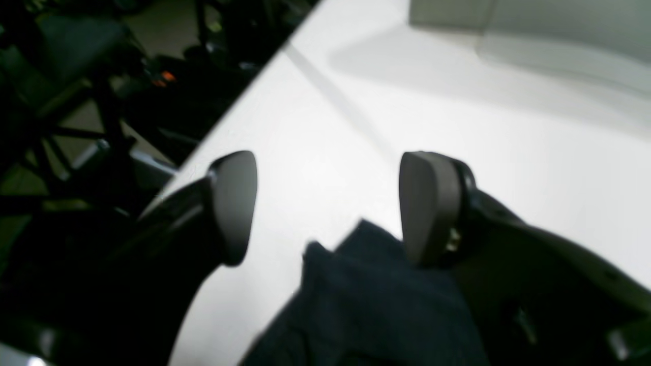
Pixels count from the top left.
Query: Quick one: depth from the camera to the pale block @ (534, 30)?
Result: Somewhere near 33.4 cm.
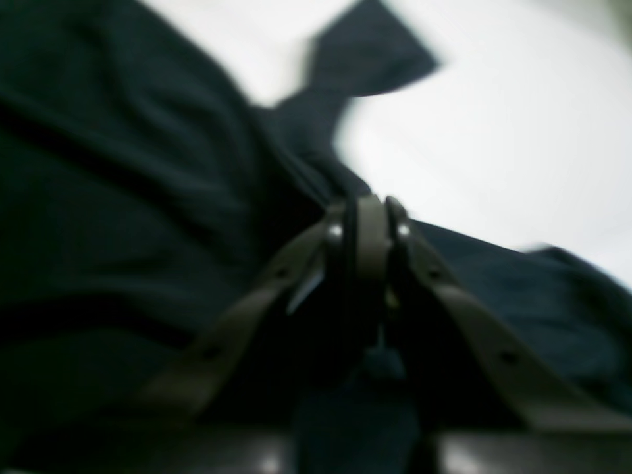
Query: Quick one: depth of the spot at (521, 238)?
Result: Somewhere near 26.0 cm.
